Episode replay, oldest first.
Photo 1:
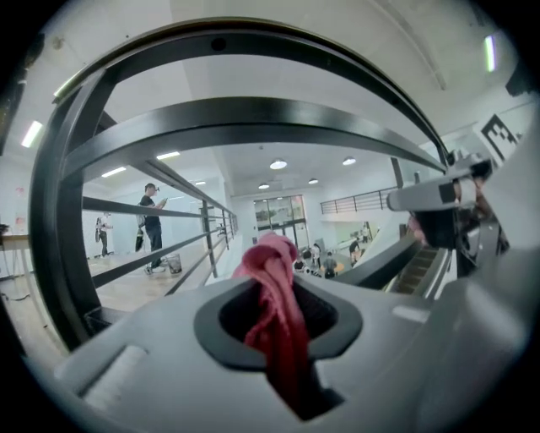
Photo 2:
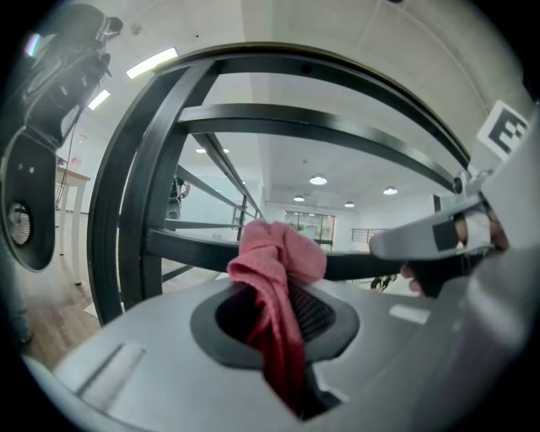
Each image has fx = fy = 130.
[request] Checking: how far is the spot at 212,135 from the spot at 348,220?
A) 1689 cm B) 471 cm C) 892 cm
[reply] C) 892 cm
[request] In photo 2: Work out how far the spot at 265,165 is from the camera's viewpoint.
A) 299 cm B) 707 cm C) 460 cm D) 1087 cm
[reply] A) 299 cm
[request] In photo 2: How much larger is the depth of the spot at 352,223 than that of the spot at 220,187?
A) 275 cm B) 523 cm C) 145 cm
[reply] A) 275 cm
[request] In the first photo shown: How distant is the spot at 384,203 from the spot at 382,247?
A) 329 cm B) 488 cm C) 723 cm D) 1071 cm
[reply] A) 329 cm
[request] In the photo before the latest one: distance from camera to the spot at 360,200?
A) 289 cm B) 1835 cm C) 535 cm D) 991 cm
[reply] C) 535 cm
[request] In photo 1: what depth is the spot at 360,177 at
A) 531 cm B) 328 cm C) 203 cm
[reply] A) 531 cm
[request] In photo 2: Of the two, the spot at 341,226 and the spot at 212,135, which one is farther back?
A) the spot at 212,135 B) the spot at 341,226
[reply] B) the spot at 341,226
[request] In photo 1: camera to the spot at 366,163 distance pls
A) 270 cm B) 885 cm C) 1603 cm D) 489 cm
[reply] D) 489 cm
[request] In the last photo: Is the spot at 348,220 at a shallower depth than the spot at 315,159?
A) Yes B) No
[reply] B) No
